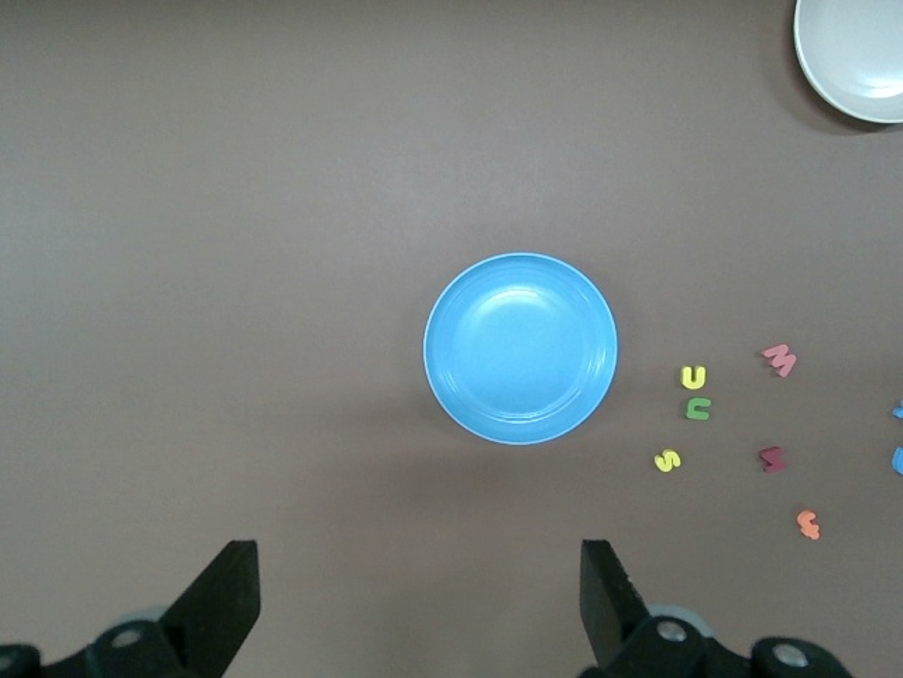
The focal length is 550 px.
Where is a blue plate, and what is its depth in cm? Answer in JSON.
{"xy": [522, 335], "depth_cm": 57.5}
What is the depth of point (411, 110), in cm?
55.2
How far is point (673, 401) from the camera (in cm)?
58.5
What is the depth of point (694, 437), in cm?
59.0
